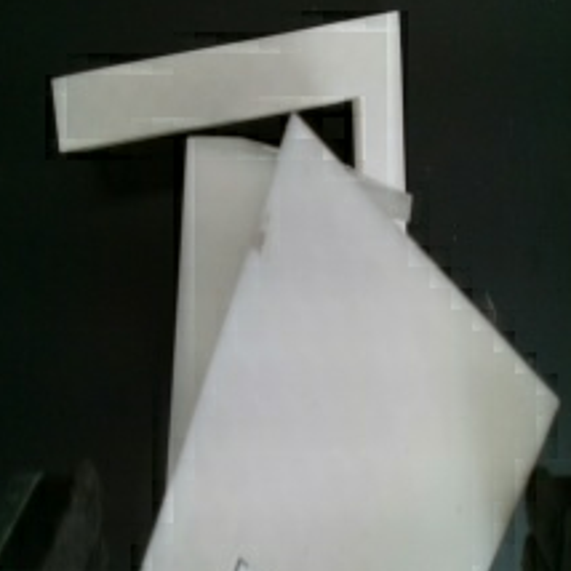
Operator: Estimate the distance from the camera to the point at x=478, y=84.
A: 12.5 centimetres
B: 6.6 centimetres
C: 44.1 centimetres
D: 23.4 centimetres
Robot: D
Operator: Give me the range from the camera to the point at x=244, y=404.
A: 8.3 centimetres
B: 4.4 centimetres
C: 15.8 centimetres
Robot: A
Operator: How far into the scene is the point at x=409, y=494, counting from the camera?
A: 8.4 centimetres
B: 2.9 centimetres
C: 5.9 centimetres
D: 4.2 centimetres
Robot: A
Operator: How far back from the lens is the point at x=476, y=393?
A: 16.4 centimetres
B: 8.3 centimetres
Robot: B
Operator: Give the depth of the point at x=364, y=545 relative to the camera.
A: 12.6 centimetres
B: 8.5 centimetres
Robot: B
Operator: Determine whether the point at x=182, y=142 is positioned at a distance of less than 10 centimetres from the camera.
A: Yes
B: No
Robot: B
